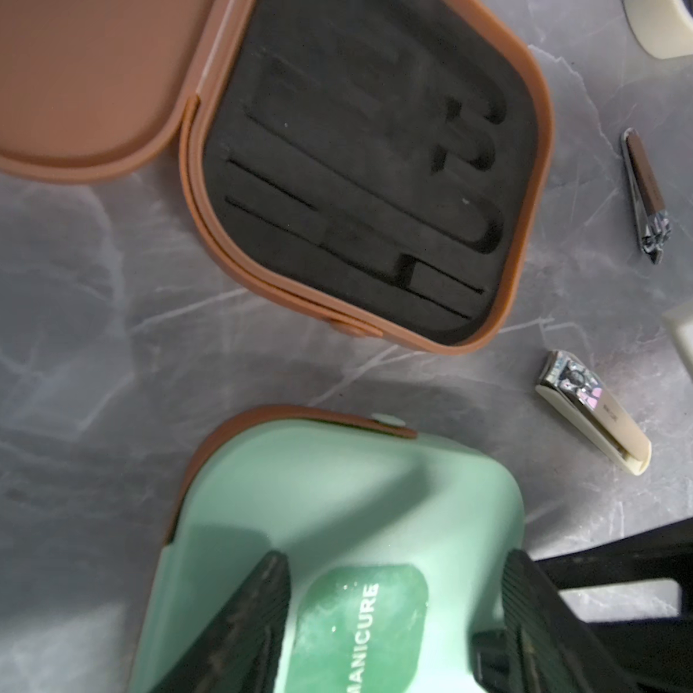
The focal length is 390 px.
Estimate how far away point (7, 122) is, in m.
0.072
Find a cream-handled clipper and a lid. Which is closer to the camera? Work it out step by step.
Cream-handled clipper: at (569, 385), depth ≈ 14.9 cm
Lid: at (47, 88), depth ≈ 7.4 cm
Compare the depths: 7.4 < 14.9
Closer: lid
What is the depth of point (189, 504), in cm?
8.2
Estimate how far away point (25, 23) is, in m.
0.071
